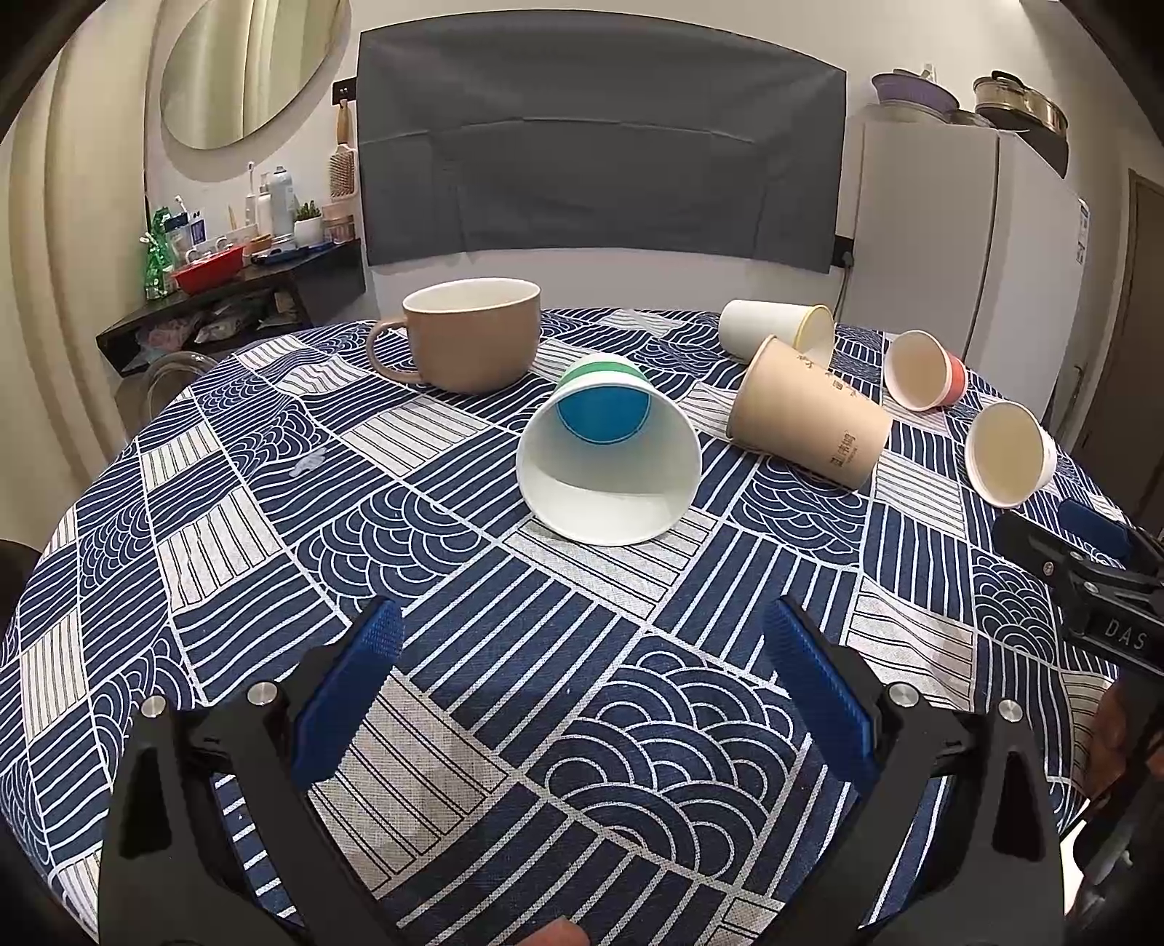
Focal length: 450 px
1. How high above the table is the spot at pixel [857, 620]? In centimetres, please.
approx. 0.0 cm
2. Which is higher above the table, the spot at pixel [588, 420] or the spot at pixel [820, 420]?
the spot at pixel [820, 420]
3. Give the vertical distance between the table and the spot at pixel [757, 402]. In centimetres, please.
approx. 4.0 cm
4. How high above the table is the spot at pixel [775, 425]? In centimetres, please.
approx. 3.0 cm
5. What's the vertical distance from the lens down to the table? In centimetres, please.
approx. 14.1 cm
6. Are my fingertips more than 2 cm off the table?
yep
